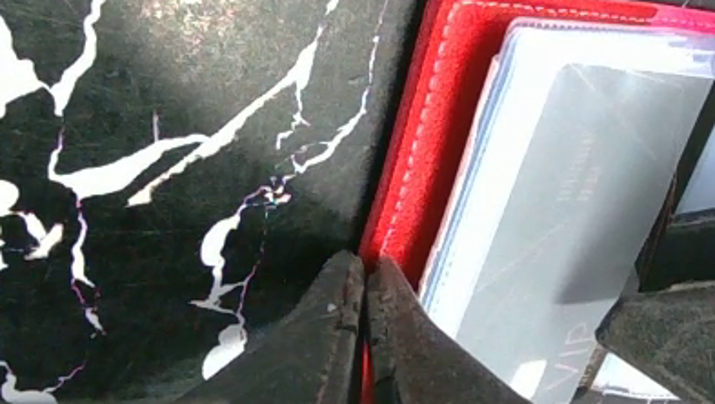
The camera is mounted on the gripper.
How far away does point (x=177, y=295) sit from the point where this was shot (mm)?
133 mm
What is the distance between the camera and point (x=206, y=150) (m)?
0.121 m
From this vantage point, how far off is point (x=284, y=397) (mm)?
79 mm
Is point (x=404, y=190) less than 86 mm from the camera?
No
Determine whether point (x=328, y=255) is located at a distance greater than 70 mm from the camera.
Yes
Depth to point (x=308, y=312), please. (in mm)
108 mm
